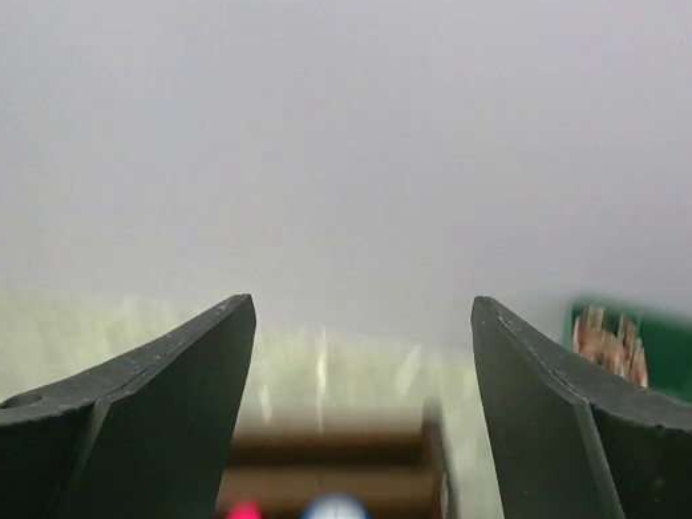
In camera coordinates, the spot at x=636, y=292 has a depth of 0.435 m.
The distance separating the spot at x=512, y=481 and the spot at x=636, y=292 is roughly 0.397 m.
The distance between the lens and the spot at x=605, y=432 is 0.060 m.
The camera sees the spot at x=512, y=481 at a depth of 0.104 m.
The 3D distance between the spot at x=207, y=202 and the spot at x=272, y=159 comes to 0.078 m.
Along the camera's viewing axis, the spot at x=207, y=202 is 0.470 m out.
